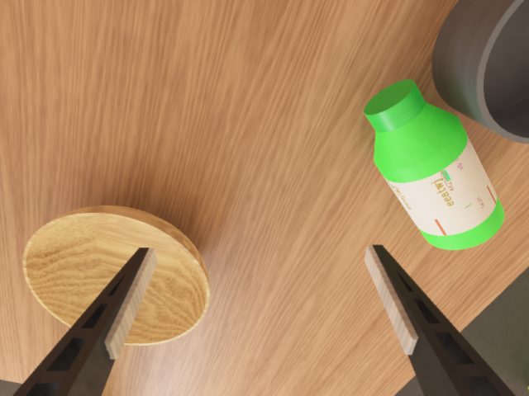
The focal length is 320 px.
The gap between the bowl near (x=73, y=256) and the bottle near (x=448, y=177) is 0.136 m.
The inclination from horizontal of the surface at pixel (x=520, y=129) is 89 degrees.
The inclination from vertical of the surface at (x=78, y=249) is 51 degrees.
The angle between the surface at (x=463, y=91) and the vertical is 1 degree.
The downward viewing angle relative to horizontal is 60 degrees.
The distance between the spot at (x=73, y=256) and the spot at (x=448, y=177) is 0.279 m.
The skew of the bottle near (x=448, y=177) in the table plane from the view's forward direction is 40 degrees.
